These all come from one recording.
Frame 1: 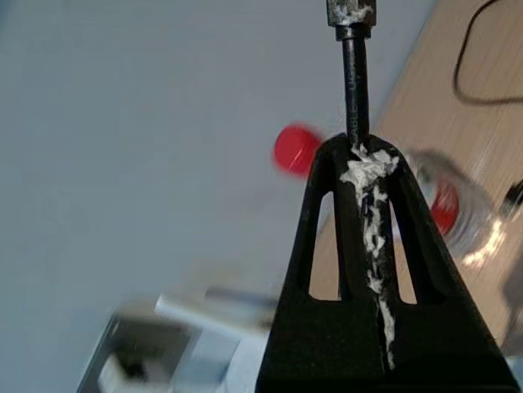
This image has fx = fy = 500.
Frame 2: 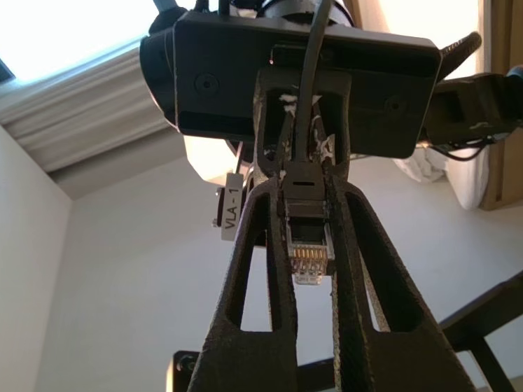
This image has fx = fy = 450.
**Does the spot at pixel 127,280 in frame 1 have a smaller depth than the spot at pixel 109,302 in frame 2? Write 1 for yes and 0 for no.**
1

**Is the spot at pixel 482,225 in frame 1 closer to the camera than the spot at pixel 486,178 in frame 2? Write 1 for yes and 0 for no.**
1

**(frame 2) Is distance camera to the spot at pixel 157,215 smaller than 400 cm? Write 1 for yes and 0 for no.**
1

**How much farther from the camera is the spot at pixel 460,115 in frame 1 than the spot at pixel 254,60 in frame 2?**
28.0 cm

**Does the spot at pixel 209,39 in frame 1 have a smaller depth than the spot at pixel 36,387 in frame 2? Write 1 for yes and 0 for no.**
1

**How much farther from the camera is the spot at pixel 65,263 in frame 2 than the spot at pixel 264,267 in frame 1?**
215.8 cm

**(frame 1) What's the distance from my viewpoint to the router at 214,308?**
Roughly 54.7 cm

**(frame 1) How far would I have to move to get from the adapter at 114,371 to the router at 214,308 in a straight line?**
Roughly 11.4 cm

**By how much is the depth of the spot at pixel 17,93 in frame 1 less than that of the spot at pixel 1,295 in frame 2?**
183.7 cm

